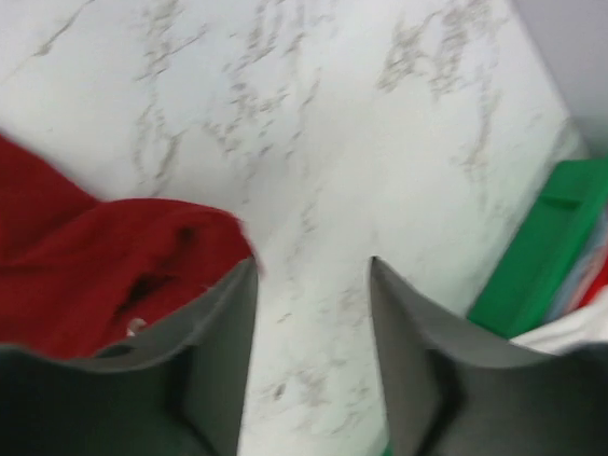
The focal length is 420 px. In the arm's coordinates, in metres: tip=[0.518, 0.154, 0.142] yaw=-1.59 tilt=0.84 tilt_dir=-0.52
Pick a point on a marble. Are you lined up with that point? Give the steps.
Marble: pixel (359, 102)
Spot straight below the gripper: (226, 224)
Offset right in the picture: about 0.098 m
Offset up in the picture: about 0.073 m
Picture right, in the arm's axes = (cos(yaw), sin(yaw)) = (cos(-1.59), sin(-1.59)) = (-0.019, -1.000)
Picture up, in the arm's axes = (-sin(yaw), cos(yaw)) = (1.000, -0.019)
Move = offset right * picture right + offset up * picture up = 0.098 * (-0.019, -1.000) + 0.073 * (1.000, -0.019) = (0.071, -0.099) m
Target = tip + move = (0.518, 0.154) + (0.071, -0.099) = (0.589, 0.055) m
Length of the move = sqrt(0.071^2 + (-0.099)^2) = 0.122 m
Lined up (within 0.02 m)? 0.122 >= 0.02, so no
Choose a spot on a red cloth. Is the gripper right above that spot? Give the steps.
Red cloth: pixel (72, 264)
Spot straight below the gripper: (226, 224)
Offset right in the picture: about -0.079 m
Offset up in the picture: about -0.014 m
Picture right, in the arm's axes = (cos(yaw), sin(yaw)) = (cos(-1.59), sin(-1.59)) = (-0.019, -1.000)
Picture up, in the arm's axes = (-sin(yaw), cos(yaw)) = (1.000, -0.019)
Move = offset right * picture right + offset up * picture up = -0.079 * (-0.019, -1.000) + (-0.014) * (1.000, -0.019) = (-0.012, 0.079) m
Target = tip + move = (0.518, 0.154) + (-0.012, 0.079) = (0.506, 0.233) m
Length of the move = sqrt((-0.012)^2 + 0.079^2) = 0.080 m
Lined up (within 0.02 m)? 0.080 >= 0.02, so no
